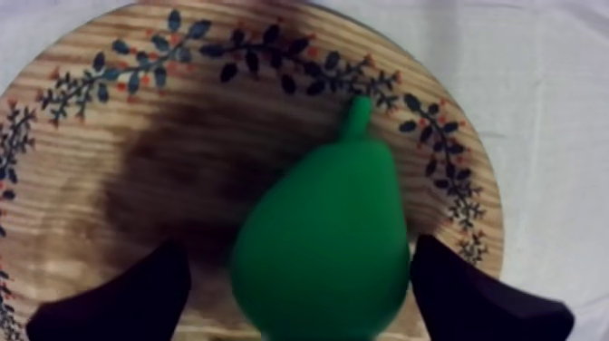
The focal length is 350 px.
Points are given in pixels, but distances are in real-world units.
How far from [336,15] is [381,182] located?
0.204 feet

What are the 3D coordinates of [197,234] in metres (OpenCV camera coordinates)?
(-0.051, 0.027, 0.145)

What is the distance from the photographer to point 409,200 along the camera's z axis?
15.2 centimetres

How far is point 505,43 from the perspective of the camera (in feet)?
0.454

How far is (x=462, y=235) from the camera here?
16.2 cm

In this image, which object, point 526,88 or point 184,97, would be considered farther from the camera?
point 526,88

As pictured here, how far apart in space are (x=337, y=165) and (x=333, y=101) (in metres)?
0.031

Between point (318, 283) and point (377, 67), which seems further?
point (377, 67)

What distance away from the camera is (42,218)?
0.126 m

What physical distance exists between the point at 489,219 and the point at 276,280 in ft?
0.374

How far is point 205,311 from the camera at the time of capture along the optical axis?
0.523 ft

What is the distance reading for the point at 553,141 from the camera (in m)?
0.161

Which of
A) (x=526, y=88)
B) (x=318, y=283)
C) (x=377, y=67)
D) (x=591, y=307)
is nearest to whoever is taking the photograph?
(x=318, y=283)

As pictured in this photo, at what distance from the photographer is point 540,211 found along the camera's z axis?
0.176m

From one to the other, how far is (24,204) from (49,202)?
0.015m

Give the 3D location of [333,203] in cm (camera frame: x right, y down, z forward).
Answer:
(0.6, 1.0, 10.7)

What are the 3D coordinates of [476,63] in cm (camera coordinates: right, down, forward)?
(7.2, -4.8, 14.0)

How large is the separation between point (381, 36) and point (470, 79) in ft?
0.158

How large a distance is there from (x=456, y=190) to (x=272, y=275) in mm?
94

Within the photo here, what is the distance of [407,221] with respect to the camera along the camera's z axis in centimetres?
15.6

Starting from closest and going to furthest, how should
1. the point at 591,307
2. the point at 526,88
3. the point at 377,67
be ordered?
the point at 377,67, the point at 526,88, the point at 591,307

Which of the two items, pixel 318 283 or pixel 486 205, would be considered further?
pixel 486 205

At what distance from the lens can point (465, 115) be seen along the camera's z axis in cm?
14.1
